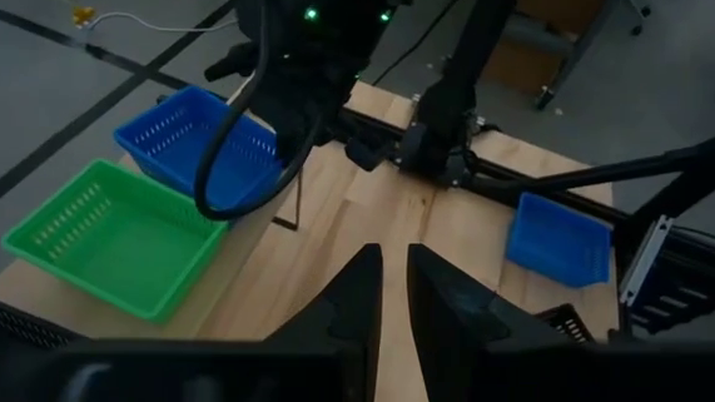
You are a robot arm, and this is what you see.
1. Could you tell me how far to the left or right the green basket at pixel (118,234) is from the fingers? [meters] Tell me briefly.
That's 0.265 m left.
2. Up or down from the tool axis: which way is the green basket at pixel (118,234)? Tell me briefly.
You'd move down.
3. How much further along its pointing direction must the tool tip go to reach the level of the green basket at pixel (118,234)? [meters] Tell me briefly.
0.282 m forward.
